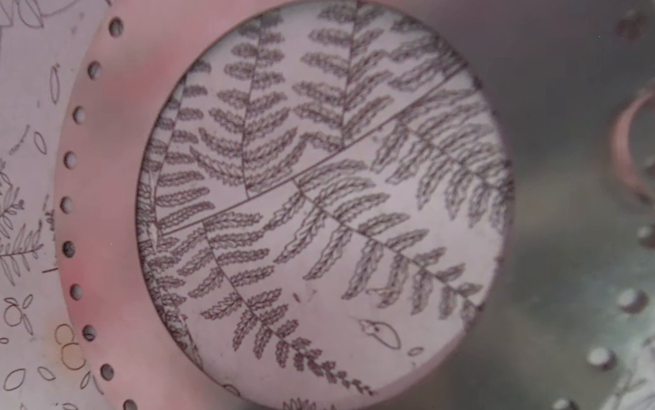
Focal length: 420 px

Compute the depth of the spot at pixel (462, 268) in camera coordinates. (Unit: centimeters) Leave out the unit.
10
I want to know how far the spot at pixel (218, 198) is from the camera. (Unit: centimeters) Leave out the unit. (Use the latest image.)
10
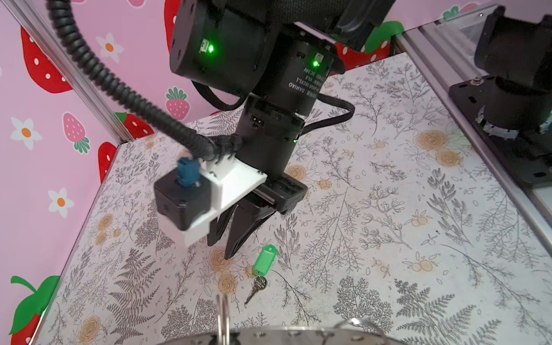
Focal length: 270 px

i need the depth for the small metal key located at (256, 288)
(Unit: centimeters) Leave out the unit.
36
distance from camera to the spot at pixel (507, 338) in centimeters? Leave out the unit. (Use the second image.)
29
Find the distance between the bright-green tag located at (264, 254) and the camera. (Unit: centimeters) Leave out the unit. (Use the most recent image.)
39
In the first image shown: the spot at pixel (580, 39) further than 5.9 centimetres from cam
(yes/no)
yes
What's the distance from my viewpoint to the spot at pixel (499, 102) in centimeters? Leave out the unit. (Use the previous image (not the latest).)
10
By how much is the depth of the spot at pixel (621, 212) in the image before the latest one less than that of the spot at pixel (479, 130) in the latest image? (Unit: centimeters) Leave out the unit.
35
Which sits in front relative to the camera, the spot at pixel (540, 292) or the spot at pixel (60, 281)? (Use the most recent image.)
spot at pixel (540, 292)
